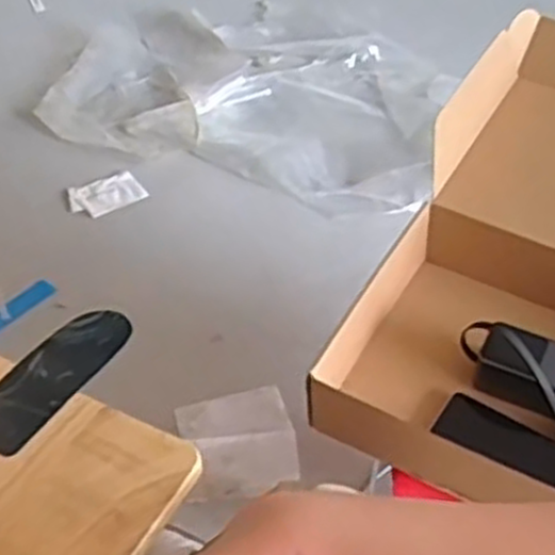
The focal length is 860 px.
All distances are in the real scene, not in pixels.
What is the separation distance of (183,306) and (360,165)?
1.644ft

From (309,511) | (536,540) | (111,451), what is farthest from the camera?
(111,451)

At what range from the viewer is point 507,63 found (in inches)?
39.79

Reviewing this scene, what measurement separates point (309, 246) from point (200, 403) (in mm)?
417

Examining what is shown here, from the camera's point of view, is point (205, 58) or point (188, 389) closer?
point (188, 389)

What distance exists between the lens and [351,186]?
5.606ft

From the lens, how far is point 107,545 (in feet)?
2.109

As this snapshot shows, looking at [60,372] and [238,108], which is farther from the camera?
[238,108]

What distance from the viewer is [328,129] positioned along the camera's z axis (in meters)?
1.829

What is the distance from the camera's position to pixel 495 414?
2.676 feet

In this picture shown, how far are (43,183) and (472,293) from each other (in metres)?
1.104

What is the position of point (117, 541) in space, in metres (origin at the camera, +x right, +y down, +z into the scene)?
(-0.117, 0.197, 0.646)

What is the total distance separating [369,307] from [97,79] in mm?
1370

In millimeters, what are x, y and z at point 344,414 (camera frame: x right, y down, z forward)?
(60, 122, 750)

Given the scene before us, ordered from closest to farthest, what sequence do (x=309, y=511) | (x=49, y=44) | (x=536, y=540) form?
(x=309, y=511)
(x=536, y=540)
(x=49, y=44)

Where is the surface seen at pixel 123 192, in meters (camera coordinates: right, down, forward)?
(-0.298, -0.166, 1.732)

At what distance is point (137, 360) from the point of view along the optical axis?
1.439m

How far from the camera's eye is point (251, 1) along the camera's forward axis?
2227mm

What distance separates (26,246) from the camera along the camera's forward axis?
1.638 meters

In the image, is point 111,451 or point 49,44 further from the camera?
point 49,44

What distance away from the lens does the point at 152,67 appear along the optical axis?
2.030 m

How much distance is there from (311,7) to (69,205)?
970 millimetres

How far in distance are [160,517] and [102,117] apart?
4.600 feet
